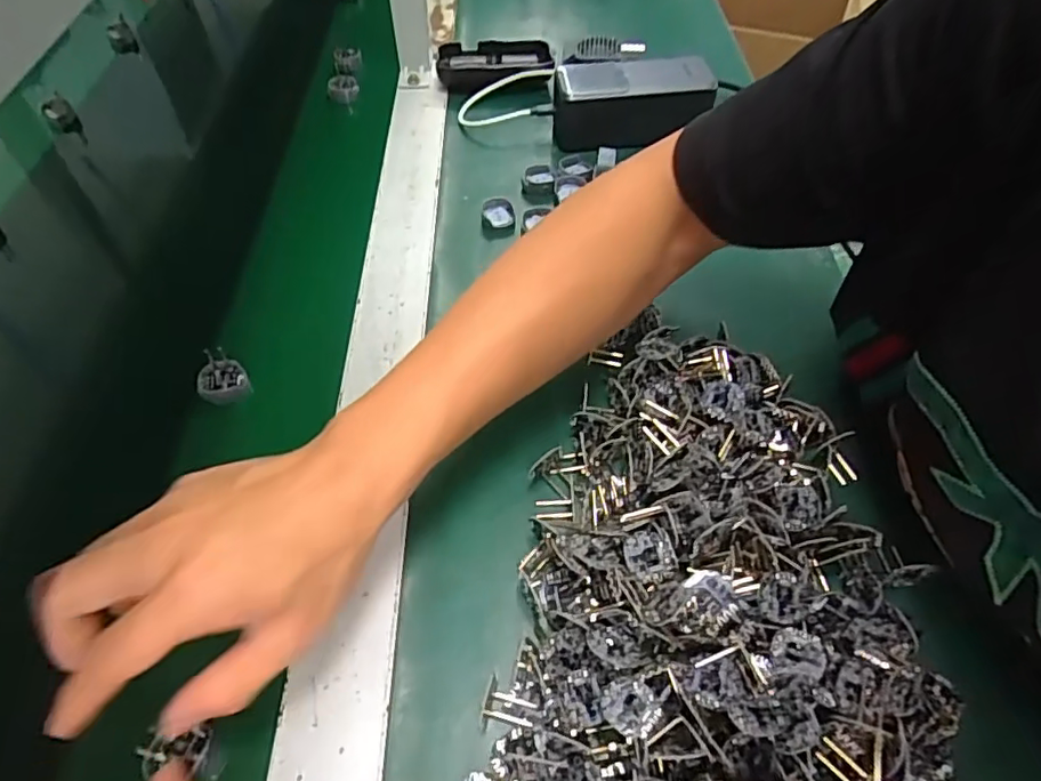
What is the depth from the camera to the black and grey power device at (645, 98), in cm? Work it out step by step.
Edges: (554, 108), (716, 96)
Real size parallel to the image plane ≈ 14.0 cm
Apparent size = √((716 - 554)² + (108 - 96)²) = 162 px
Focal length ≈ 640 px
Depth = focal length × real size / apparent size = 640 × 14.0 / 162 = 55.3 cm
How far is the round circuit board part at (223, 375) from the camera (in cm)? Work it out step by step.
Edges: (217, 346), (217, 404)
Real size parallel to the image plane ≈ 3.7 cm
Apparent size = 404 - 346 = 58 px
Depth = focal length × real size / apparent size = 640 × 3.7 / 58 = 40.8 cm
